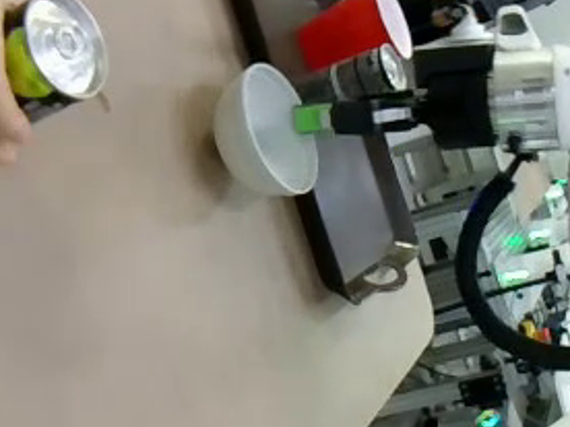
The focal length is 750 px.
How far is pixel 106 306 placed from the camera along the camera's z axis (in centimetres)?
52.8

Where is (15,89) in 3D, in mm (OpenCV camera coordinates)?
(-119, -55, 313)

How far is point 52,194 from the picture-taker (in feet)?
1.644

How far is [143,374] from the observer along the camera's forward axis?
1.817 ft

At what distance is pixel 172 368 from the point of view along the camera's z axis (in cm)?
59.6

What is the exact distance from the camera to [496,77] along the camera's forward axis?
52.7 cm

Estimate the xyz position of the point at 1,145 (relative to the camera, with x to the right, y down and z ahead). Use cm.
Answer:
(-13.1, -3.2, 32.8)

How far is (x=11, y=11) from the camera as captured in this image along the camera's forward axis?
0.315m

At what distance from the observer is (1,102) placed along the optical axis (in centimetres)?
30.7

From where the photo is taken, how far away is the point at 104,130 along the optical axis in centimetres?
58.7

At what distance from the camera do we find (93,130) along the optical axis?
0.571 m
